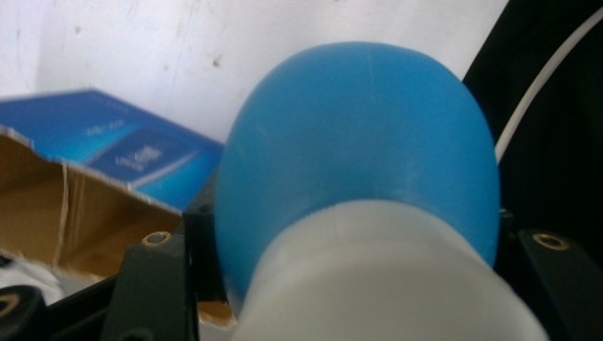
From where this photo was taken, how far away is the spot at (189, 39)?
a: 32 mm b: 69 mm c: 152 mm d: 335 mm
d: 335 mm

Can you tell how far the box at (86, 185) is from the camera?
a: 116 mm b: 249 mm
b: 249 mm

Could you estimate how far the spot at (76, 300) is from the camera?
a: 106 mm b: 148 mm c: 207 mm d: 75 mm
d: 75 mm

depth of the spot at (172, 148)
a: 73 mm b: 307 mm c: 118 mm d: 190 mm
b: 307 mm

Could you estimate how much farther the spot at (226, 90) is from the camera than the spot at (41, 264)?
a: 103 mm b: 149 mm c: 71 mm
a: 103 mm

